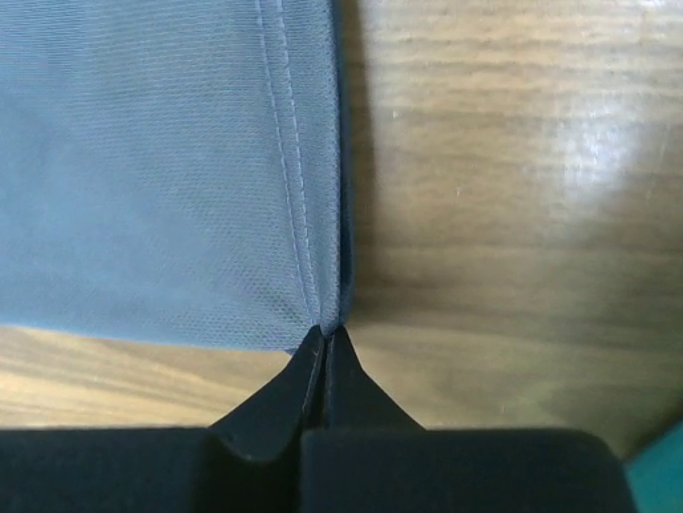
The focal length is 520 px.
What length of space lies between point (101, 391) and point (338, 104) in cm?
16.4

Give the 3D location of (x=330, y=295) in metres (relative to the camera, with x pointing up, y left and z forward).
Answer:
(-0.011, 0.003, 0.147)

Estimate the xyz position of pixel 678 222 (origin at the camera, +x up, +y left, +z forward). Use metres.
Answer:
(0.008, -0.077, 0.117)

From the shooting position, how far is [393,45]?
0.373 ft

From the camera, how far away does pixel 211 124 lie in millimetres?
133

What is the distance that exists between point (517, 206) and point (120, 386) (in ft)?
0.56

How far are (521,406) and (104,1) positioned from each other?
0.16m

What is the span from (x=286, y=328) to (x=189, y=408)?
0.07 metres

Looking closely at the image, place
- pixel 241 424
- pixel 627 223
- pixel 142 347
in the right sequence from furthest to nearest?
pixel 142 347 > pixel 627 223 > pixel 241 424

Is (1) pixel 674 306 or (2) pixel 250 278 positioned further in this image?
(2) pixel 250 278

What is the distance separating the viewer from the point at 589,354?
0.14 m

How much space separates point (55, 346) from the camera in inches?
8.13

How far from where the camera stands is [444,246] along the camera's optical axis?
5.38 inches

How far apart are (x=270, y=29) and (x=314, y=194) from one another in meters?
0.04

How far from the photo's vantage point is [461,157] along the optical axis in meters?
0.12

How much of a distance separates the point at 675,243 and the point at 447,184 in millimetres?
55

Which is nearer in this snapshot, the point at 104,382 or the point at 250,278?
the point at 250,278

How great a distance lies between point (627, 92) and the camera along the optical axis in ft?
0.35

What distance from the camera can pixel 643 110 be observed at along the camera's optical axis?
107mm

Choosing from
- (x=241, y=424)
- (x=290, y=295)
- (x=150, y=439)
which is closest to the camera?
(x=150, y=439)

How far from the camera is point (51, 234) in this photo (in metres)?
0.17

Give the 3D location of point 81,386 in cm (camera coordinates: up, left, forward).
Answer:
(-5.4, 10.9, 21.7)

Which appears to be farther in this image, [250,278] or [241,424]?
[250,278]
